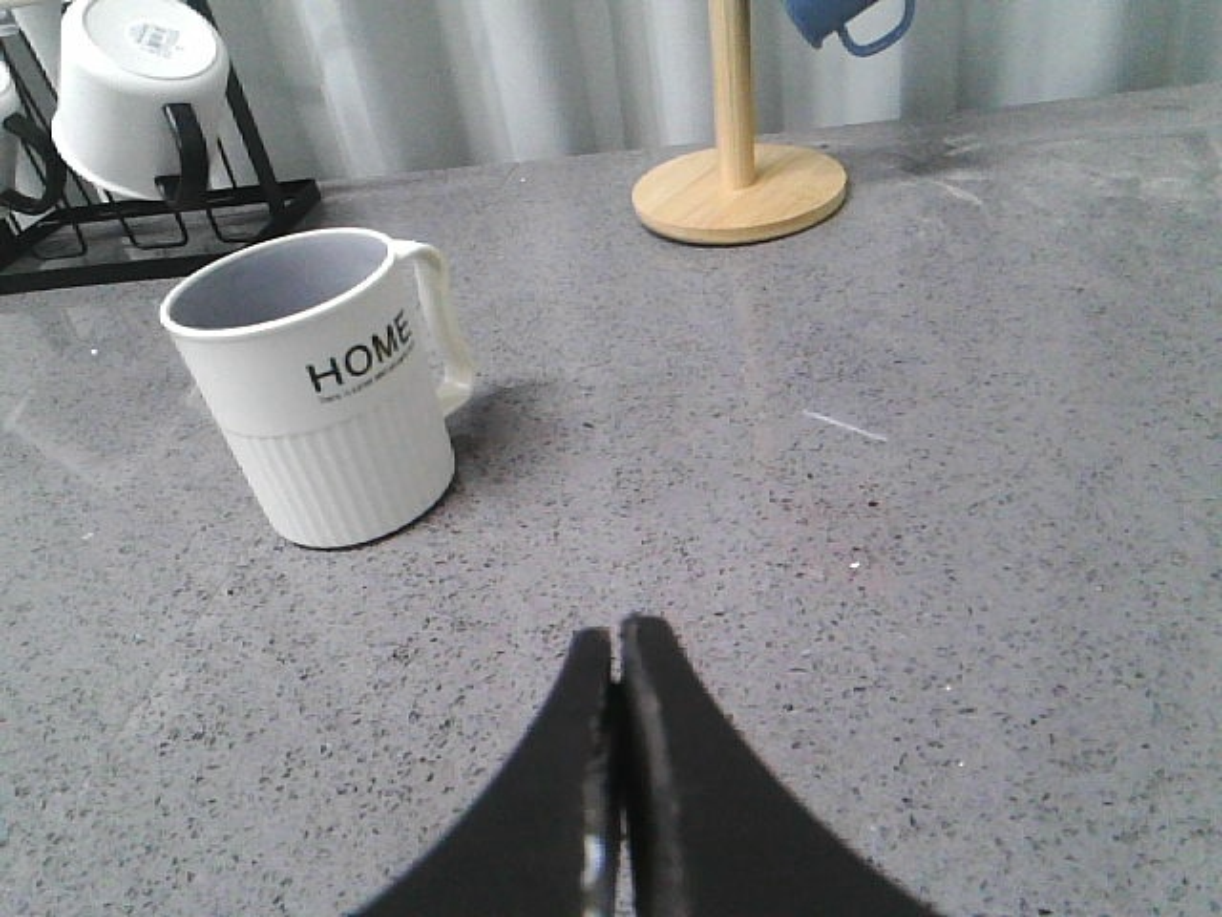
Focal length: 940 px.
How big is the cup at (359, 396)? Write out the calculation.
Actual span ≈ 11.9 cm
Opposite edges: (273, 240), (423, 513)
Apparent span = √((423 - 273)² + (513 - 240)²) = 311 px
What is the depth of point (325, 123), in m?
0.75
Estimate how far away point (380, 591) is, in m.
0.33
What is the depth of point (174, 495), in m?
0.40
